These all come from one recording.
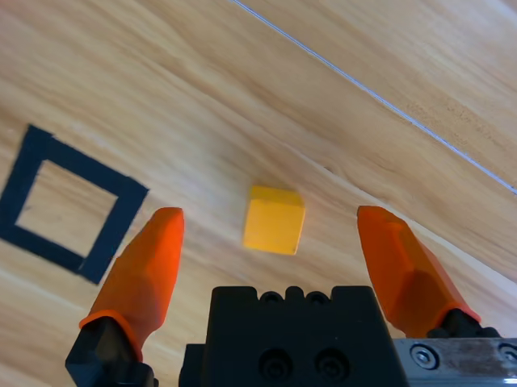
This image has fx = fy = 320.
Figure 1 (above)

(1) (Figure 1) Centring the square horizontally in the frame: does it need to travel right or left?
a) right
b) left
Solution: a) right
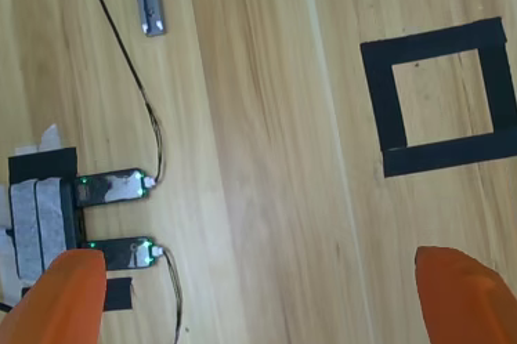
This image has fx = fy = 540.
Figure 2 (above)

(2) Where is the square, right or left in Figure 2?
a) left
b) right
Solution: b) right
